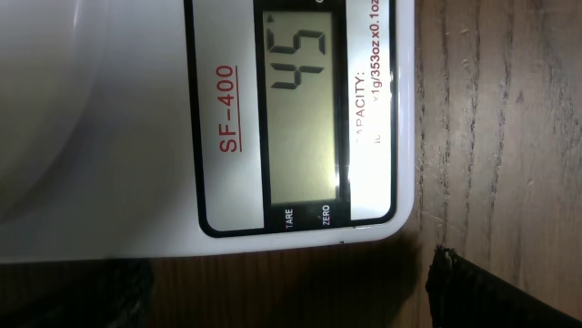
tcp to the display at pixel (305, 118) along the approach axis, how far 12 mm
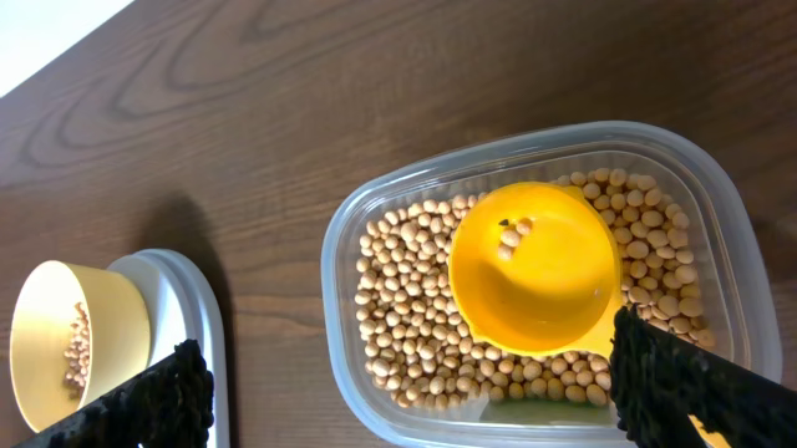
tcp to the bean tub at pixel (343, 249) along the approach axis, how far 97 mm
